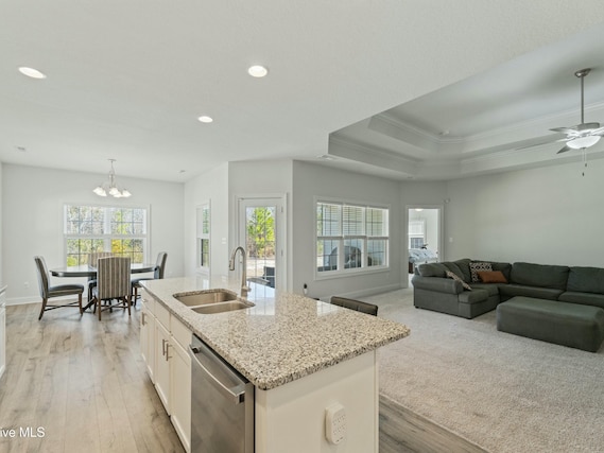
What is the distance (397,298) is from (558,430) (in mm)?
3987

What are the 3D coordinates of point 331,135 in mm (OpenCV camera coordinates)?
(467, -1488, 4711)

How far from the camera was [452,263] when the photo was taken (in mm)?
5753

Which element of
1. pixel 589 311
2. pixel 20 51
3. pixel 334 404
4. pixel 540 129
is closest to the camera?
pixel 334 404

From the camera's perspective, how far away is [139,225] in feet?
21.9

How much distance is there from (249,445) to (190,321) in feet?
2.37

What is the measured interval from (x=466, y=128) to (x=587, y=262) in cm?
321

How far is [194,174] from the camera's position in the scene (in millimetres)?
6260

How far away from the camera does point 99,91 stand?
250 centimetres

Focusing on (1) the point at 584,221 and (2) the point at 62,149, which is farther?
(1) the point at 584,221

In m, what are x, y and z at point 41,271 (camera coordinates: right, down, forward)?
(-4.09, 0.70, 4.30)

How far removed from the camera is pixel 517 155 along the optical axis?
5636mm

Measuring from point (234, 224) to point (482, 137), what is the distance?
15.6ft

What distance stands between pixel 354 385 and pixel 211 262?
4.89 m

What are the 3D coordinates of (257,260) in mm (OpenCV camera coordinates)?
(-831, 619, 5209)

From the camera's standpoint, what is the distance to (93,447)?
1.79 meters

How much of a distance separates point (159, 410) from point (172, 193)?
5833mm

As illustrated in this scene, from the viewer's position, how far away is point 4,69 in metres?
2.11

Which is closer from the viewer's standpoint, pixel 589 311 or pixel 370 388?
pixel 370 388

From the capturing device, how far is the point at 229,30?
1802 millimetres

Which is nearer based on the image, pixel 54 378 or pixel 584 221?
pixel 54 378

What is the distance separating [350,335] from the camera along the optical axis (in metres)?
1.40

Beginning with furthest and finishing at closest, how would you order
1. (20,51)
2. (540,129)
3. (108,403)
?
(540,129) → (108,403) → (20,51)
